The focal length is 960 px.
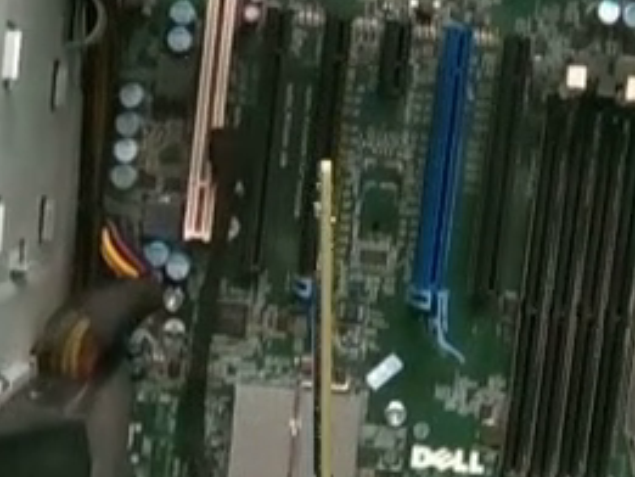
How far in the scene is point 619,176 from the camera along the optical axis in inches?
13.61

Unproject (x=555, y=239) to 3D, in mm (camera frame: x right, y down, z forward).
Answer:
(84, 1, 346)

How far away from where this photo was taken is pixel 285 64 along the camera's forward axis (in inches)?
13.18

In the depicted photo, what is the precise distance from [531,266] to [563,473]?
0.07 meters

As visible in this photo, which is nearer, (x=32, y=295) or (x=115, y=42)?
(x=32, y=295)

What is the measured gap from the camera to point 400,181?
1.120ft

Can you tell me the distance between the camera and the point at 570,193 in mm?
343

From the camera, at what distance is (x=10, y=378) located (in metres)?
0.23

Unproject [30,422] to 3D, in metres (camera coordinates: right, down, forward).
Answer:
(-0.064, 0.041, 0.209)

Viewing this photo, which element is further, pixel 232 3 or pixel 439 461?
pixel 439 461

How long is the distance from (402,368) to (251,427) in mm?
58

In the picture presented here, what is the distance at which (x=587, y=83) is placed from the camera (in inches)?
13.15

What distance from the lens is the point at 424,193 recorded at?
0.34m

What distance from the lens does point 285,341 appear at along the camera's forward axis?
0.34 metres

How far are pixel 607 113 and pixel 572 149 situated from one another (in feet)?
0.06

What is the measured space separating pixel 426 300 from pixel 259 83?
0.09m

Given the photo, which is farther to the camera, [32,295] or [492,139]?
[492,139]

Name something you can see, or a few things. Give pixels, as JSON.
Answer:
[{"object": "ram", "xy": [329, 373]}]
